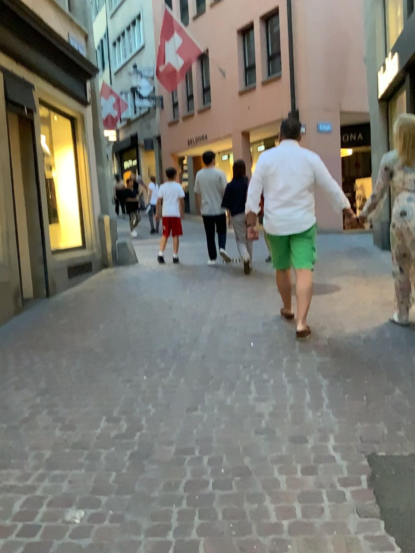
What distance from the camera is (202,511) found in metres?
2.36

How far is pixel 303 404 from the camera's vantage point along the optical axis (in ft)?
11.2

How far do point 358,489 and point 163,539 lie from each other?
2.76 feet

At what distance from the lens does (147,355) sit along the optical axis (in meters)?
4.61

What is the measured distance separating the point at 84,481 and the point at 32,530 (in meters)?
0.40

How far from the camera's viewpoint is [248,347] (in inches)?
184

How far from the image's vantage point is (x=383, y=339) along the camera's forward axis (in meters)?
4.54

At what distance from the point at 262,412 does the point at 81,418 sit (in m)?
1.06

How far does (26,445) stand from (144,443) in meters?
0.63

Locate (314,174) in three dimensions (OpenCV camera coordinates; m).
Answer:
(0.86, -0.82, 4.71)

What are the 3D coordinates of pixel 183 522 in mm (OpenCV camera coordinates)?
(-96, 969, 2293)

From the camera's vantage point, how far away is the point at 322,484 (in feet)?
8.23

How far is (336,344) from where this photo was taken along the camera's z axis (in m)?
4.52

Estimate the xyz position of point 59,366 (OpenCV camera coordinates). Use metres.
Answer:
(-1.13, 0.69, 4.42)

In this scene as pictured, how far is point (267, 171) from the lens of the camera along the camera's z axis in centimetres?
472

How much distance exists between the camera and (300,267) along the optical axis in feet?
16.1

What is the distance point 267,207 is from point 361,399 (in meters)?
1.89
